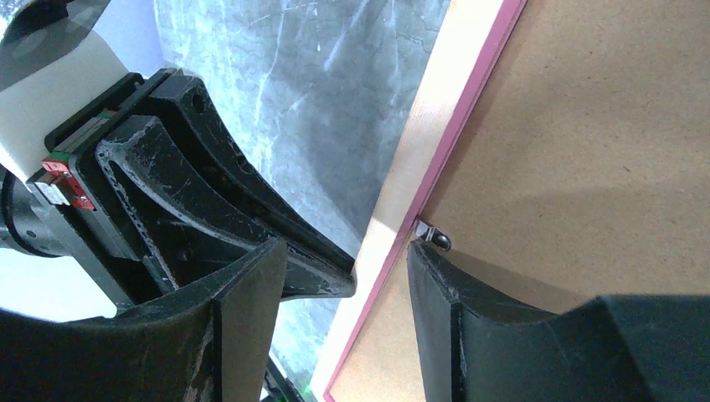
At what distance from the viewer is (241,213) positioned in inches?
6.03

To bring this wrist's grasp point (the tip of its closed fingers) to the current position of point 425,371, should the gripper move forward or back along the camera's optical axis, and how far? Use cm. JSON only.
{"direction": "back", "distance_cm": 4.0}

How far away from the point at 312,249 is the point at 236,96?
16.3 centimetres

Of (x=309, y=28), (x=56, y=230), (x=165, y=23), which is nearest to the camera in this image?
(x=56, y=230)

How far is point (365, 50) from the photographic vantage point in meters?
0.156

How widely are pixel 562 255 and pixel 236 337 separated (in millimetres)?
94

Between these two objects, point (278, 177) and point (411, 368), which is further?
point (278, 177)

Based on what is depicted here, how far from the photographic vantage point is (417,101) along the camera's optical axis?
0.117 metres

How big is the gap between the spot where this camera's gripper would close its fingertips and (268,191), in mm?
48

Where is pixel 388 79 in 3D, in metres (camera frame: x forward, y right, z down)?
(0.150, 0.011, -0.049)

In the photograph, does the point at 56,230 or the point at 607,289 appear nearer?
the point at 607,289

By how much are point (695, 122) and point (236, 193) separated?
0.493 feet

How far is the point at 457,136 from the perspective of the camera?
119mm

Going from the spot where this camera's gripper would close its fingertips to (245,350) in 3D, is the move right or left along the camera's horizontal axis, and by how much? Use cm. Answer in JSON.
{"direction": "left", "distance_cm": 2.5}

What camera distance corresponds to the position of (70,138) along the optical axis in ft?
0.379

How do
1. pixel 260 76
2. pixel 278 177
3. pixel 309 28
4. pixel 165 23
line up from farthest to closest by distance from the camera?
pixel 165 23
pixel 278 177
pixel 260 76
pixel 309 28

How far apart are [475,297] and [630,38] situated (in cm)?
6.7

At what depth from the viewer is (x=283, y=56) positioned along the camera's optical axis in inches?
8.21

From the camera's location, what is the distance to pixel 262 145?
0.270 metres

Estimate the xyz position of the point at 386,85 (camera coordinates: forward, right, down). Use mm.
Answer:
(152, 10, -48)

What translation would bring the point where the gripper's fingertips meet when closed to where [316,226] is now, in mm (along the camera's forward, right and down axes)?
(93, -25, -1)

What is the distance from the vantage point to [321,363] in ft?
0.878

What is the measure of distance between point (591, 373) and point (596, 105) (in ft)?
0.243

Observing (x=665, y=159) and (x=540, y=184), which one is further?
(x=540, y=184)

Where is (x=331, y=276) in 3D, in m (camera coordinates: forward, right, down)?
(0.174, -0.015, 0.037)

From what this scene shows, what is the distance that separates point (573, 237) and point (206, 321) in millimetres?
97

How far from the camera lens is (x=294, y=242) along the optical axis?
0.170 metres
